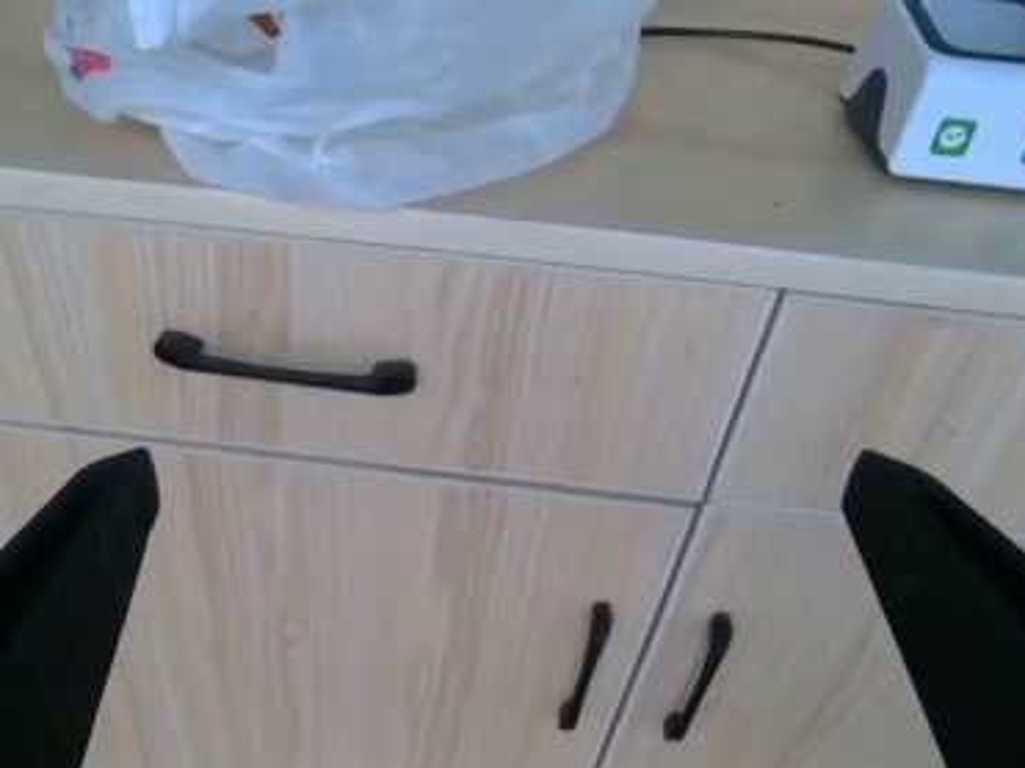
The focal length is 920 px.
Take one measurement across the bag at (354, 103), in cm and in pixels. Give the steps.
Physical span ≈ 25.5 cm
Edges: (75, 103), (620, 103)
Span in pixels = 620 - 75 = 545 px
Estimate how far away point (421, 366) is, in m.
0.46
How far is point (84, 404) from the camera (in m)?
0.49
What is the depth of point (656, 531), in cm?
52.4
